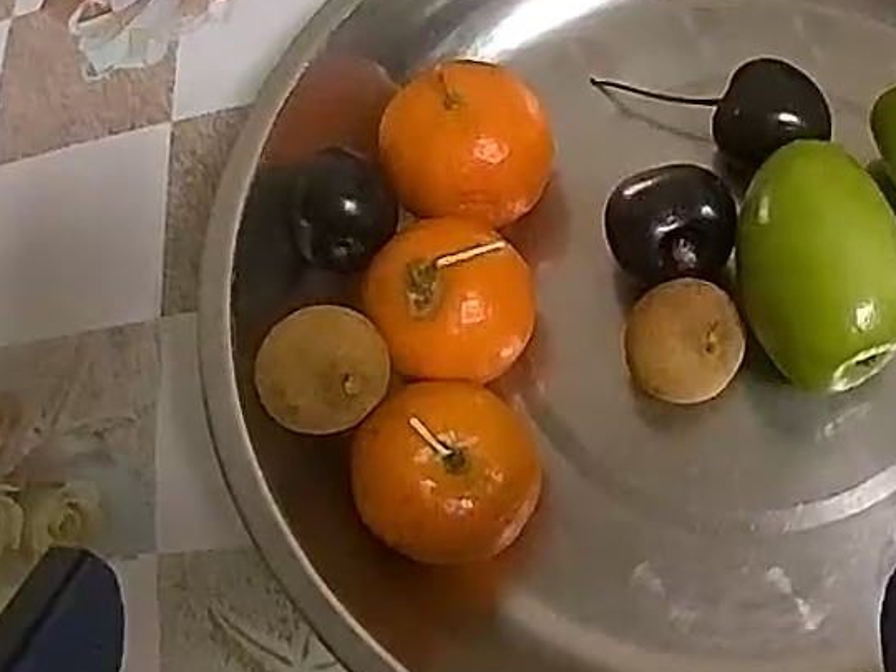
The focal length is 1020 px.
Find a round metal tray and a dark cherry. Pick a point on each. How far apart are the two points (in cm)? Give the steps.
Round metal tray: at (669, 657), depth ≈ 19.7 cm
Dark cherry: at (669, 223), depth ≈ 21.5 cm
Difference in the image plane ≈ 8.9 cm
Depth difference = 21.5 - 19.7 = 1.8 cm
Distance = √(difference in the image plane² + depth difference²) = √(8.9² + 1.8²) = 9.1 cm
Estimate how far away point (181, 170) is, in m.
0.27
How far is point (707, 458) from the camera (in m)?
0.21
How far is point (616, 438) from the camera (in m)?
0.22
